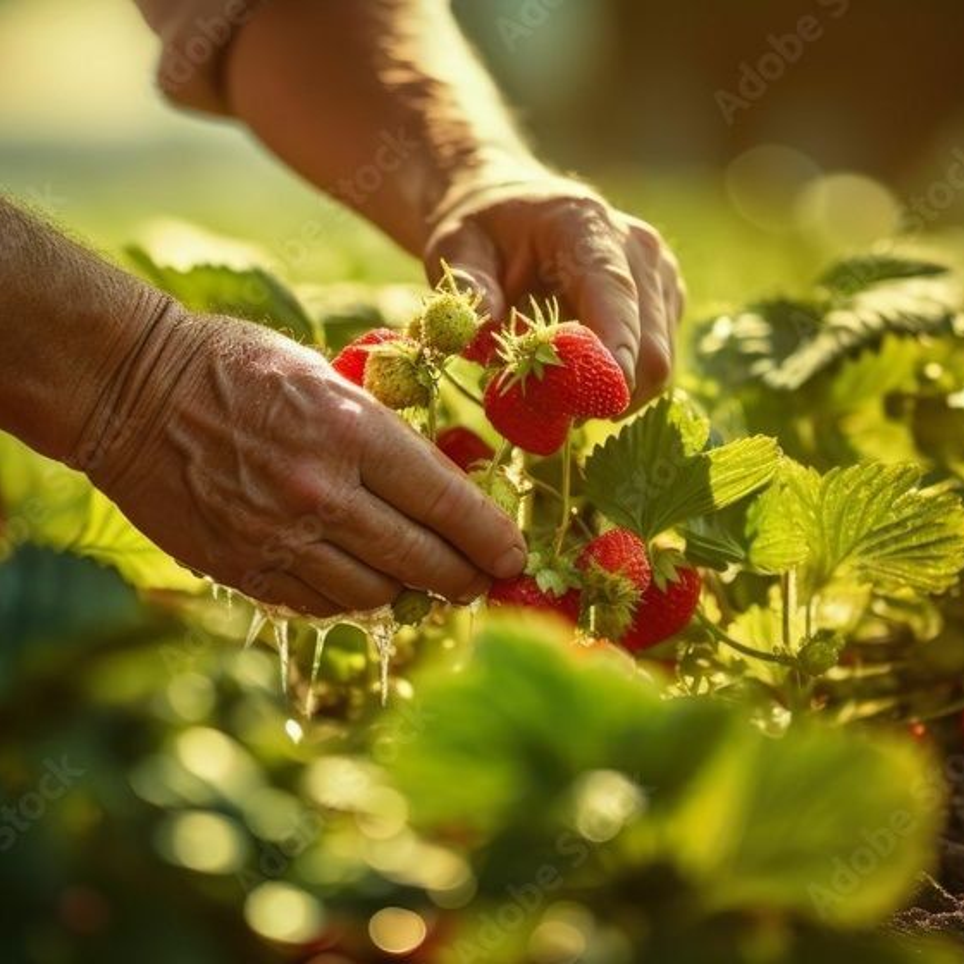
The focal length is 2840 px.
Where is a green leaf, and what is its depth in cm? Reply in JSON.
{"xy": [677, 775], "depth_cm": 72.3}
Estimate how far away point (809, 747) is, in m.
0.715
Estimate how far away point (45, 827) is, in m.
0.685
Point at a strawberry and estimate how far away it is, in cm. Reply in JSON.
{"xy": [551, 384], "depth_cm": 97.9}
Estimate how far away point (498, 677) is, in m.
0.724
